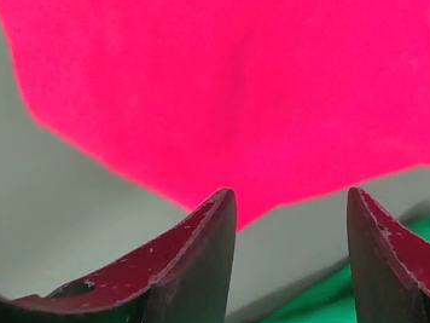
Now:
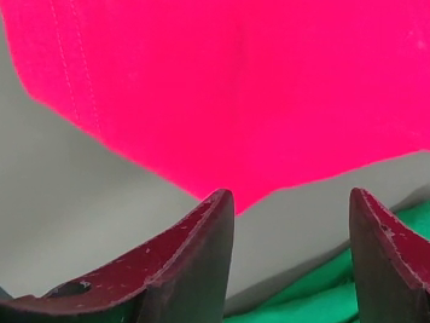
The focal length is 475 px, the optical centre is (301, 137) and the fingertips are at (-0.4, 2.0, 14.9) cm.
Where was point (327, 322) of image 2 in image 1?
out of view
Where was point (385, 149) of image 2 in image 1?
[382, 165]
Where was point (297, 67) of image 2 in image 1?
[292, 86]
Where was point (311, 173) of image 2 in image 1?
[308, 190]
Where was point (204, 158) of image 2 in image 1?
[202, 176]
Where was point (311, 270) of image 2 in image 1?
[311, 285]
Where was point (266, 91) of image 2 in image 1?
[262, 110]
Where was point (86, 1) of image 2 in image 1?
[89, 30]
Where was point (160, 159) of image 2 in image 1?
[159, 177]
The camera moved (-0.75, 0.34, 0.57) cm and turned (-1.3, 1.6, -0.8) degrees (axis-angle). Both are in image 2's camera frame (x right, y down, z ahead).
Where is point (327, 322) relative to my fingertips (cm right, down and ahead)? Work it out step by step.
Match in image 1: out of view, so can't triangulate
Estimated depth ≈ 22.6 cm
Right of the camera = (x - centre x) × depth / focal length = (327 - 301) × 22.6 / 475 = 1.2 cm
Down from the camera = (y - centre y) × depth / focal length = (322 - 137) × 22.6 / 475 = 8.8 cm
Offset = (right, down, depth) - fingertips = (1.2, 8.8, 22.6) - (-0.4, 2.0, 14.9) = (1.6, 6.8, 7.7) cm
Is that point where the fingertips would close? no
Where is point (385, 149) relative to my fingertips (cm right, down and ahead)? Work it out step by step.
Match in image 1: (382, 165)
Lens distortion: small
With the camera's turn undone = (382, 165) rotated by (1.3, -1.6, 0.8) degrees = (368, 155)
Disparity in x = 368 - 385 = -17 px
Pixels from centre = 368 - 301 = 67 px
Depth = (focal length × move right - pixels from centre × move ahead) / disparity = (475 × (-0.75) - 67 × 0.57) / (-17) = (-356.25 - 38.19) / (-17) = -394.44 / (-17) = 23.2 cm
Right of the camera = (x - centre x) × depth / focal length = (385 - 301) × 23.2 / 475 = 4.1 cm
Down from the camera = (y - centre y) × depth / focal length = (149 - 137) × 23.2 / 475 = 0.6 cm
Offset = (right, down, depth) - fingertips = (4.1, 0.6, 23.2) - (-0.4, 2.0, 14.9) = (4.5, -1.4, 8.3) cm
Is that point where the fingertips would close? no
